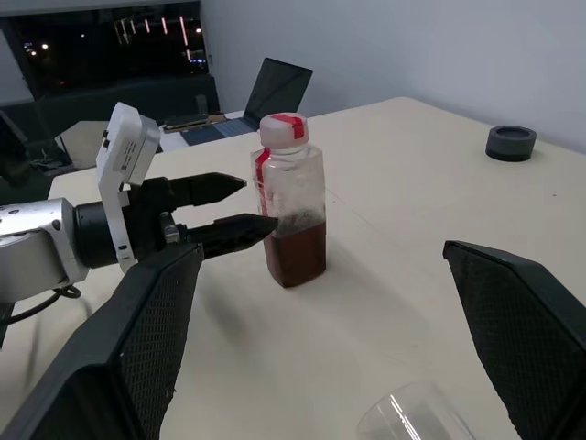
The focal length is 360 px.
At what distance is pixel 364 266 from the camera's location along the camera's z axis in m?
0.359

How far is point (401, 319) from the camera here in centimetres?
30.1

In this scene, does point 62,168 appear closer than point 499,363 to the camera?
No

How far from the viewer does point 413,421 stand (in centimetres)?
22.7

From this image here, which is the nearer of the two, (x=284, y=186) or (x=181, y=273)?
(x=181, y=273)

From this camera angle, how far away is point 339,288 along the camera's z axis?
1.106 ft

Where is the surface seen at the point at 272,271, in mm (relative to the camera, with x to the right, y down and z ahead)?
(-13, 47, 344)

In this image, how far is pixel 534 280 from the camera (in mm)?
71

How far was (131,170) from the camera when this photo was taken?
217mm

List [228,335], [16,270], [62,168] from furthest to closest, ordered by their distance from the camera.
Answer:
[62,168] > [228,335] > [16,270]

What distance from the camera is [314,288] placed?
13.36 inches

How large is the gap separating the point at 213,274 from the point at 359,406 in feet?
0.610

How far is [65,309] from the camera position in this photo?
337 mm

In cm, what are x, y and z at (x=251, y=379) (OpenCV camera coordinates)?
(-2.5, 11.7, 26.8)

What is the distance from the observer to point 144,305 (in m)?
0.065

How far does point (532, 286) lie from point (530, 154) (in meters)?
0.545

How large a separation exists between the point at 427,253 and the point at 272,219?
178 mm

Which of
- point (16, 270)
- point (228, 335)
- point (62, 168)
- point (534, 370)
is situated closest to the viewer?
point (534, 370)

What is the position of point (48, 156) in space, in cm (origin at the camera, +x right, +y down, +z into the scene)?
(-89.3, -25.4, 134.2)

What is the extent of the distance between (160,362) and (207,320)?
10.13 inches

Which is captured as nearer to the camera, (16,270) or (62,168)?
(16,270)

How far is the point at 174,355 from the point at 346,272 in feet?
0.955

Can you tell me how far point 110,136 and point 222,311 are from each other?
0.177 meters
